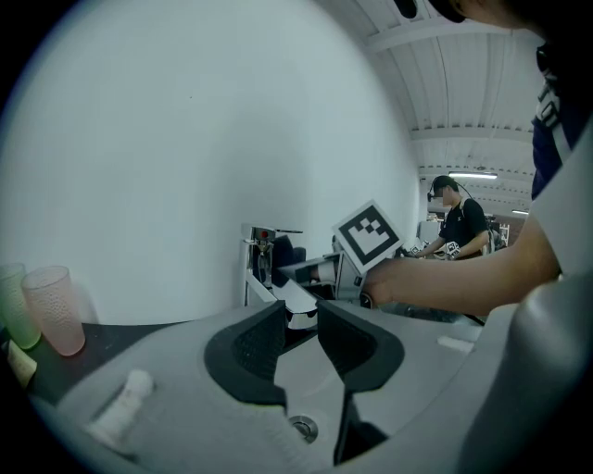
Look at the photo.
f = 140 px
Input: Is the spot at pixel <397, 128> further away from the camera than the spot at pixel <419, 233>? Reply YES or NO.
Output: NO
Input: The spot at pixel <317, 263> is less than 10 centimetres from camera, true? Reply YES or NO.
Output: NO
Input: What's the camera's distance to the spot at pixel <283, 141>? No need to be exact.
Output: ~28 centimetres
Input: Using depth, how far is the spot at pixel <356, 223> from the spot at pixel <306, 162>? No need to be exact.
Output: ~24 centimetres
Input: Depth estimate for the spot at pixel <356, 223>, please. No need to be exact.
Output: ~16 centimetres
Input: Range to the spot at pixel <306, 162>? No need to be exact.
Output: ~33 centimetres
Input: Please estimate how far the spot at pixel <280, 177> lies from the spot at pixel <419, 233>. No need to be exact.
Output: ~420 centimetres
